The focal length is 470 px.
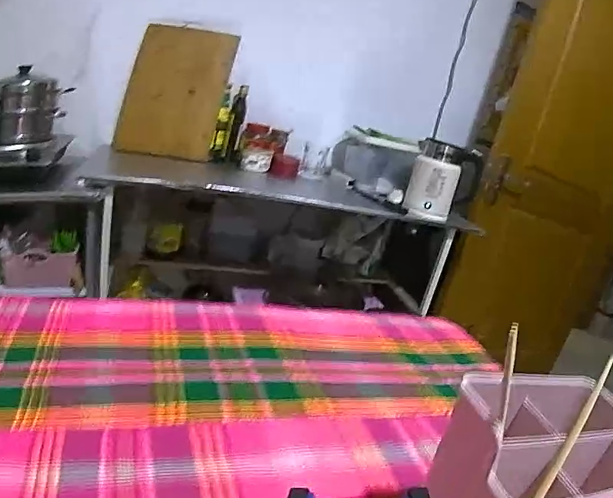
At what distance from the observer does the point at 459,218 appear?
4.896 feet

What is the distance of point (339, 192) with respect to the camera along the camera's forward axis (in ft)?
4.826

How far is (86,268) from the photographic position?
116.3 cm

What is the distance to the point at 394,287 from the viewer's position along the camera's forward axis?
1.722 metres

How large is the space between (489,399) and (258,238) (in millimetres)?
1372

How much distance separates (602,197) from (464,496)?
1.872 metres

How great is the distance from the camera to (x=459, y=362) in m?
0.609

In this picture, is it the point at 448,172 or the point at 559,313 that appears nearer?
the point at 448,172

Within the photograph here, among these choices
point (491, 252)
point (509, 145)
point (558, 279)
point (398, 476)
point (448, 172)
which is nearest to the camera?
point (398, 476)

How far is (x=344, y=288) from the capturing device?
1589mm

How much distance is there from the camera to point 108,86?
4.699 ft

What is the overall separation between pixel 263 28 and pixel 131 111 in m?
0.506

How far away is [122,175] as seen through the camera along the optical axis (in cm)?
115.6

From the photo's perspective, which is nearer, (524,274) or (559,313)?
(524,274)

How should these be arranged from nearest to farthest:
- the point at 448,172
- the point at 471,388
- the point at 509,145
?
the point at 471,388
the point at 448,172
the point at 509,145

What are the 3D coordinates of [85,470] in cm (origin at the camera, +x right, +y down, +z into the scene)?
(-17.7, 15.7, 30.8)

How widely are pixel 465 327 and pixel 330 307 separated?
1.978 ft

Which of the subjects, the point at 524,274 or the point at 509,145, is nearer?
the point at 509,145

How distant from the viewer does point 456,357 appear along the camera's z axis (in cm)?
62.5

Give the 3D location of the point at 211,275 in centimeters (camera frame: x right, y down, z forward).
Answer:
(-32.8, 8.2, 162.7)

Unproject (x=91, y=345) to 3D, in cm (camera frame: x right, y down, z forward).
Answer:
(-23.5, 9.1, 47.1)

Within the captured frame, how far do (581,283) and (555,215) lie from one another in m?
0.435

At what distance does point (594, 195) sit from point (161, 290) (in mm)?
1707
